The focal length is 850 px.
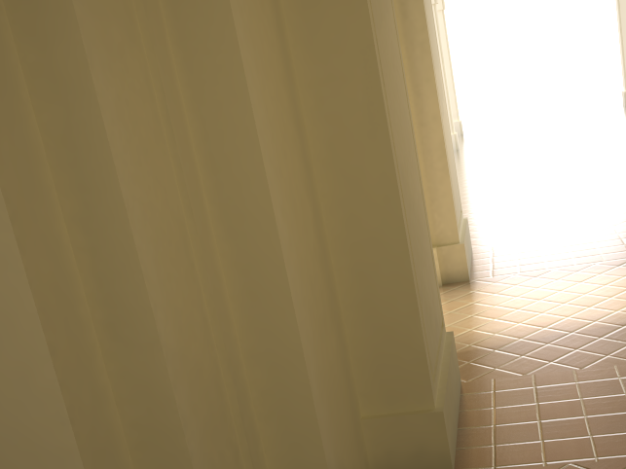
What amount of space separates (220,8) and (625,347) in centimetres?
433

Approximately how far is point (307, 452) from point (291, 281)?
864mm

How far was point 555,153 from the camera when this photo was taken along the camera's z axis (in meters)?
17.9

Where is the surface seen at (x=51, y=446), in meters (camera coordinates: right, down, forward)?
(-0.96, 0.77, 3.09)

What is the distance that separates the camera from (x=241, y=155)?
3872mm

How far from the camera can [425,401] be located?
5002 millimetres

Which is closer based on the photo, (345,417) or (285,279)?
(285,279)

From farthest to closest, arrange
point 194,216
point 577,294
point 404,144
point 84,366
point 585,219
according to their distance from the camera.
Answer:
point 585,219, point 577,294, point 404,144, point 194,216, point 84,366

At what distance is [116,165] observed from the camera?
126 inches

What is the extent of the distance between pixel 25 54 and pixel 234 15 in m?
0.97

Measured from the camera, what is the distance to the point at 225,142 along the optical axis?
12.7ft

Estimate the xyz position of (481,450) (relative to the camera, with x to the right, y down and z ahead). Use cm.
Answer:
(107, 136, 527)

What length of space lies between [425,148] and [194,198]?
18.7 feet

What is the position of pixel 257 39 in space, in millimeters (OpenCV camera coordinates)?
(-255, -898, 4086)

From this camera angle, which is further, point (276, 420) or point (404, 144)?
point (404, 144)

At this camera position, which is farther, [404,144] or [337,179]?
[404,144]

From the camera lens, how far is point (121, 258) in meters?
3.26

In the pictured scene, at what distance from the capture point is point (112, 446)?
10.9ft

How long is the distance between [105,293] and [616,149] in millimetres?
15219

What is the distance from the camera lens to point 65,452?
308 cm

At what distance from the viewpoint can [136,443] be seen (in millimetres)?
3417

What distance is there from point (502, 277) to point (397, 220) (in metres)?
4.68

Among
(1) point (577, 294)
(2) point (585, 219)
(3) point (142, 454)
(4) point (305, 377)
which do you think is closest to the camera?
(3) point (142, 454)
